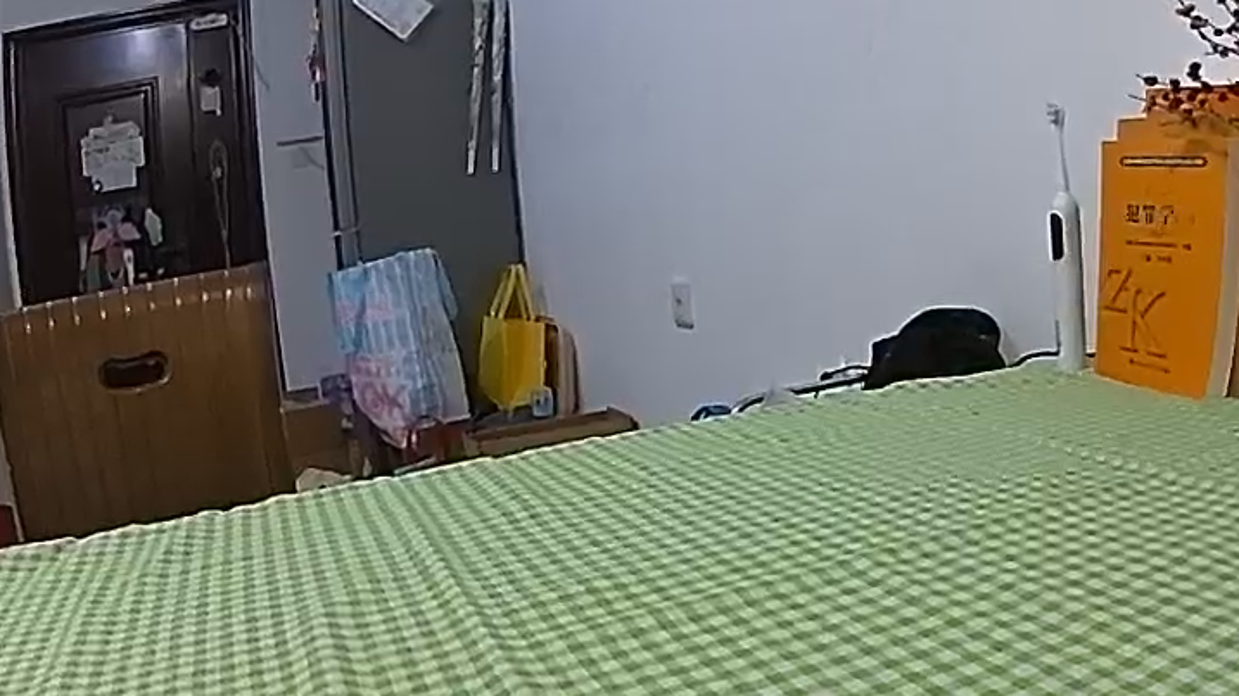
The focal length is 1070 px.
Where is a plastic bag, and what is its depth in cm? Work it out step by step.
Pixel: (398, 341)
Opposite edges: (380, 259), (425, 430)
Span in pixels = √((425 − 380)² + (430 − 259)²) = 177 px
Real span ≈ 45.6 cm
Distance from the camera = focal length × real span ÷ span in pixels = 1070 × 45.6 ÷ 177 = 275.7 cm
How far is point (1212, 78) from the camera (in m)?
0.733
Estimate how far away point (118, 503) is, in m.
1.122
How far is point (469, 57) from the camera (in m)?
2.837
